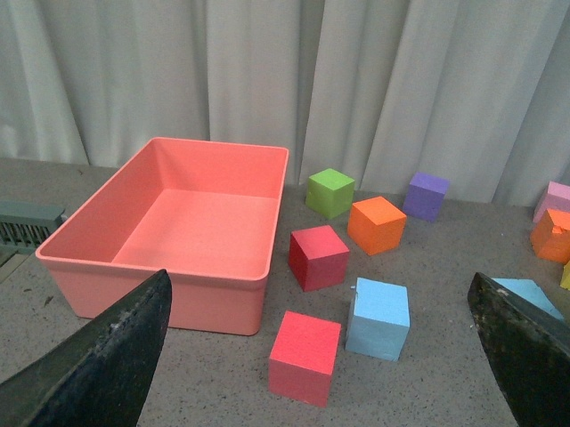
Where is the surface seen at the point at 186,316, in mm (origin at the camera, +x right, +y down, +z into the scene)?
(-111, 111, 404)

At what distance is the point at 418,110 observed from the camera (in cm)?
62.8

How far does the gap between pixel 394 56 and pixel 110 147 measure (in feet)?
1.95

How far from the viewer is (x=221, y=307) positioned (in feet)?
1.27

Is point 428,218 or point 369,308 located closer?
point 369,308

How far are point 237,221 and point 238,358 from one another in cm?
26.3

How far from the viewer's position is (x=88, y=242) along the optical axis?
1.476 ft

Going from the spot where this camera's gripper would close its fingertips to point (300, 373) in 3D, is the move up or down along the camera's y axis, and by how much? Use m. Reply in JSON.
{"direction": "down", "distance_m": 0.127}

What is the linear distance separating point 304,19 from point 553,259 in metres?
0.57

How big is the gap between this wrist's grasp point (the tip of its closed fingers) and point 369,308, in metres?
0.30

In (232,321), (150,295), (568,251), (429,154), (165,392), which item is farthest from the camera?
(429,154)

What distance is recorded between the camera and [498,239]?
616 mm

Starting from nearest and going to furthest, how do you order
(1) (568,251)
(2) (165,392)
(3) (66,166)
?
(2) (165,392) → (1) (568,251) → (3) (66,166)

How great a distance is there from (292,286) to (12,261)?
0.41m

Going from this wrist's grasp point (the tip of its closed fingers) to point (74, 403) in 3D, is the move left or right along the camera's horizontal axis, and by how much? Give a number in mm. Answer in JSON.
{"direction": "left", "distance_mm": 46}

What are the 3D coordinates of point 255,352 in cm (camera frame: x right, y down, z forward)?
(-3.3, 15.3, 40.4)

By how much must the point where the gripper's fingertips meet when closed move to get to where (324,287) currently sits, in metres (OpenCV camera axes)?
(0.046, 0.077, 0.392)

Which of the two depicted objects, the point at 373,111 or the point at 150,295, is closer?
the point at 150,295

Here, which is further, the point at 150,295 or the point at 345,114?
the point at 345,114

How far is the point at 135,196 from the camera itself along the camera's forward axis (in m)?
0.58

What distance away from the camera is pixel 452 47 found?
587 millimetres

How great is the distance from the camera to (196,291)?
37.3 cm

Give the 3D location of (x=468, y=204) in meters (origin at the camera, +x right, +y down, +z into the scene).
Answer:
(0.374, -0.029, 0.717)

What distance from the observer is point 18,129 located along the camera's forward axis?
75.3 cm

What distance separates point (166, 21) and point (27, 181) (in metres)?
0.42

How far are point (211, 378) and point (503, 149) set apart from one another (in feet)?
2.09

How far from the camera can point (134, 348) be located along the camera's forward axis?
78 millimetres
